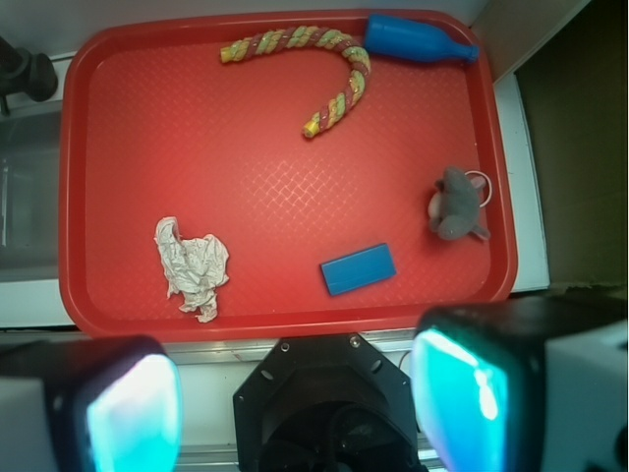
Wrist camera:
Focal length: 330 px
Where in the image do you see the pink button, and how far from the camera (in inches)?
The camera can't see the pink button from here.
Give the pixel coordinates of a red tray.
(80, 177)
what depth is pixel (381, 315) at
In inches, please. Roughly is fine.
The distance from the camera to pixel (381, 315) comes out to 11 in.
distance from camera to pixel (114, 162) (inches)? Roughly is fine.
The estimated depth of pixel (114, 162) from the camera is 11 in.
